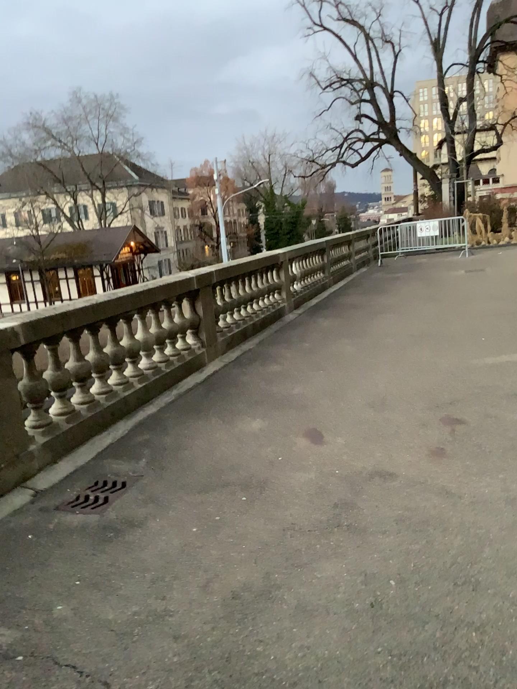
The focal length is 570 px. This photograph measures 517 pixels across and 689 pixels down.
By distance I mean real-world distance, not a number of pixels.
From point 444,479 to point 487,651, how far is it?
4.27 ft

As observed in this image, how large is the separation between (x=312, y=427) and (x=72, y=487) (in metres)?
1.70

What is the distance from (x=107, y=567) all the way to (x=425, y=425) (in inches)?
91.3

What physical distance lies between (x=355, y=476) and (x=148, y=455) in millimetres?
1571

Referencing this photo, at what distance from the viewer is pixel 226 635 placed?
211cm

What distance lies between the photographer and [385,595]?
7.38 ft

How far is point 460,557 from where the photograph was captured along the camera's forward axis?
2.44m

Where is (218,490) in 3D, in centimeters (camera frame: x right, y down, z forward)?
(-23, 91, 340)

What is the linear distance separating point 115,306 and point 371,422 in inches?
94.5

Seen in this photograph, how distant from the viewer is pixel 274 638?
206cm

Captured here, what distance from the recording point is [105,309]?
4.89 metres

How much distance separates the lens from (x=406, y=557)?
2482 millimetres

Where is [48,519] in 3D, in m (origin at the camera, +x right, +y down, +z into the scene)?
(-1.23, 1.07, 3.34)

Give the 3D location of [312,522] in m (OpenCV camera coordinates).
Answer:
(0.28, 0.94, 2.88)

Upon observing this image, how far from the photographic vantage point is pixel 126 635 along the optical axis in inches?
86.3

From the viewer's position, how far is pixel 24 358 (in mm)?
3924

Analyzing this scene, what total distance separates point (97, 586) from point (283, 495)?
111 centimetres

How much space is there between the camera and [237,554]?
2.67 m

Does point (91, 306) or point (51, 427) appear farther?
point (91, 306)
